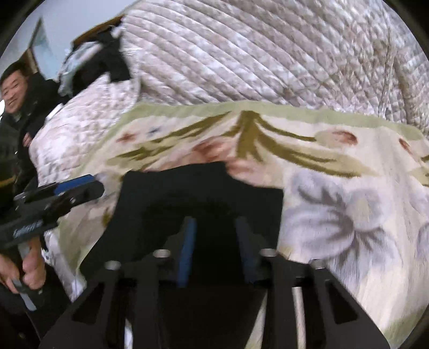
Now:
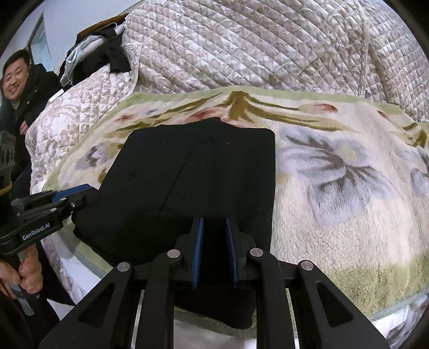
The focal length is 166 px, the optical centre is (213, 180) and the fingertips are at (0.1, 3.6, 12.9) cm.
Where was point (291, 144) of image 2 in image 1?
[302, 202]
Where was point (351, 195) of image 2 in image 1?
[349, 272]
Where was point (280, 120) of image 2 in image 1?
[293, 160]
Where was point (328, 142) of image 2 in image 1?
[342, 196]
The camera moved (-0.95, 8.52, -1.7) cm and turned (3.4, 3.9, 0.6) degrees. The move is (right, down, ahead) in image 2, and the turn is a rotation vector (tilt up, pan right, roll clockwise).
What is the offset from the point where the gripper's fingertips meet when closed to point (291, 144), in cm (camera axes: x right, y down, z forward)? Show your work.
In image 1: (302, 202)
Lens distortion: too large to triangulate
Depth ≈ 20.1 cm
Right of the camera ≈ 10.5 cm
Down from the camera ≈ -4.9 cm
Offset = (right, down, depth) − fingertips = (10.5, -4.9, 20.1) − (0.1, 3.6, 12.9) = (10.4, -8.5, 7.2) cm
Would the fingertips close on that exact spot? no
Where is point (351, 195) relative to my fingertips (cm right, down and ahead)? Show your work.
In image 1: (349, 272)
Lens distortion: too large to triangulate
Depth ≈ 12.8 cm
Right of the camera ≈ 14.4 cm
Down from the camera ≈ 1.6 cm
Offset = (right, down, depth) − fingertips = (14.4, 1.6, 12.8) − (0.1, 3.6, 12.9) = (14.3, -2.0, -0.1) cm
Would the fingertips close on that exact spot? no
